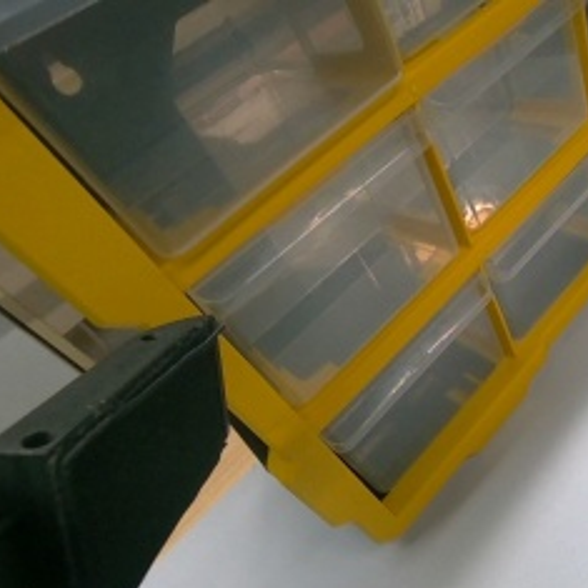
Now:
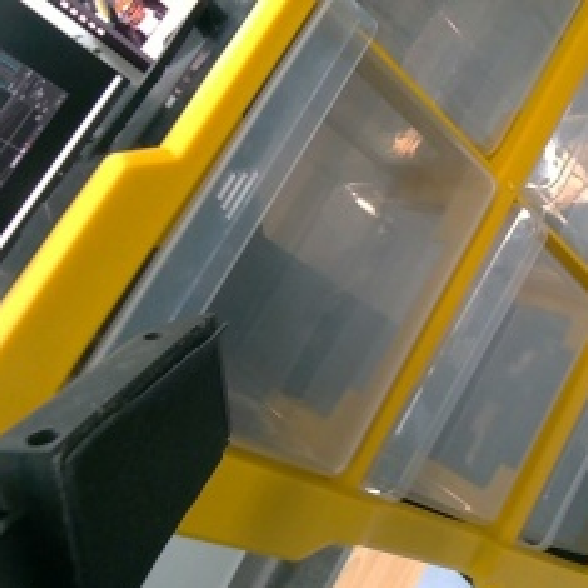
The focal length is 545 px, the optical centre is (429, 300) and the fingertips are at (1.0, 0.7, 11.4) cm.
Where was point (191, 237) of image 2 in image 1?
out of view
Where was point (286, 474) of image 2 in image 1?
[123, 228]
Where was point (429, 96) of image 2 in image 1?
out of view
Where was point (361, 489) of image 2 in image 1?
[188, 291]
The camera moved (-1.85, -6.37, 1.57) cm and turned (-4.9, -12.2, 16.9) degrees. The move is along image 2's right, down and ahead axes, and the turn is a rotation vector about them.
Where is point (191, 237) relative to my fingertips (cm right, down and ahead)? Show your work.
Same point in image 1: out of view, so can't triangulate
Depth by eye ≈ 12.5 cm
Right of the camera = (x - centre x) · depth / focal length = (191 - 429) · 12.5 / 545 = -5.5 cm
Down from the camera = (y - centre y) · depth / focal length = (237 - 300) · 12.5 / 545 = -1.4 cm
Offset = (right, down, depth) - fingertips = (-5.5, -1.4, 12.5) - (1.0, 0.7, 11.4) = (-6.5, -2.1, 1.1) cm
Is that point where the fingertips would close? no
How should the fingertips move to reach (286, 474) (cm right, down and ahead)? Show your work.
Same point in image 1: (123, 228)
Lens distortion: small
Corrected for the turn = (123, 228) rotated by (4.9, 12.2, -16.9) degrees = (245, 258)
Disparity in y = 258 - 474 = -216 px
Pixels from centre = 258 - 300 = -42 px
Depth = (focal length · move down - pixels from centre · move ahead) / disparity = (545 · (-6.37) - (-42) · 1.57) / (-216) = (-3471.65 - (-65.94)) / (-216) = -3405.71 / (-216) = 15.8 cm
Right of the camera = (x - centre x) · depth / focal length = (286 - 429) · 15.8 / 545 = -4.1 cm
Down from the camera = (y - centre y) · depth / focal length = (474 - 300) · 15.8 / 545 = 5.0 cm
Offset = (right, down, depth) - fingertips = (-4.1, 5.0, 15.8) - (1.0, 0.7, 11.4) = (-5.1, 4.3, 4.4) cm
Is that point where the fingertips would close? no
